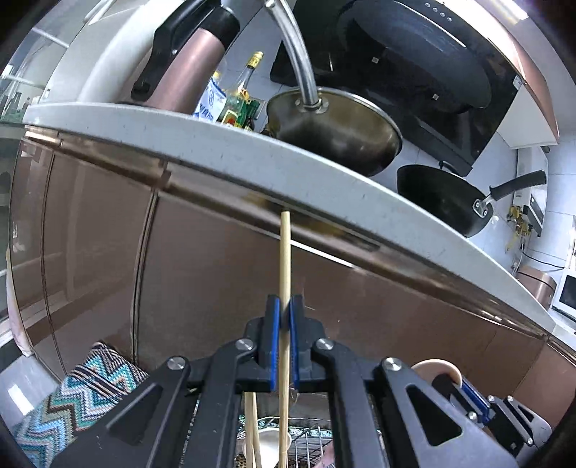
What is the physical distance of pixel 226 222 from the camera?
201 mm

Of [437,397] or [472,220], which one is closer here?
[437,397]

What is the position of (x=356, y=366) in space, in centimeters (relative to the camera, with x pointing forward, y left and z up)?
(6.5, -2.5, -4.3)

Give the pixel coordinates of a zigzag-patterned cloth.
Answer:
(83, 389)

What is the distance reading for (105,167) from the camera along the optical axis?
0.189 metres

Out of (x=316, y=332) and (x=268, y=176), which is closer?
(x=316, y=332)

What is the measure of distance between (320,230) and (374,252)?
0.058 metres

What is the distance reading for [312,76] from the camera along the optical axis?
27.5 cm

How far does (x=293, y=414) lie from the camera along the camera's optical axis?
0.838 feet

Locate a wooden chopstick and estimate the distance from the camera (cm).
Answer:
[284, 266], 12.5 cm

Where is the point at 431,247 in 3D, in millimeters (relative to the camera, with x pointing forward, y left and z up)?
(197, -155, -5)

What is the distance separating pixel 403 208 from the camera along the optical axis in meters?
0.190

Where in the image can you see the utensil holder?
[306, 443]

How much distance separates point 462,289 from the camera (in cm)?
21.3

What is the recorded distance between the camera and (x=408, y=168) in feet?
1.592

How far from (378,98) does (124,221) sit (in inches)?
32.81

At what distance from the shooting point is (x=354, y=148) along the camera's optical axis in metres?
0.400

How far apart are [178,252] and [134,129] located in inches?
5.81

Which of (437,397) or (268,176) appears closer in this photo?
(437,397)

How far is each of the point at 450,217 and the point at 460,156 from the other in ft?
1.559
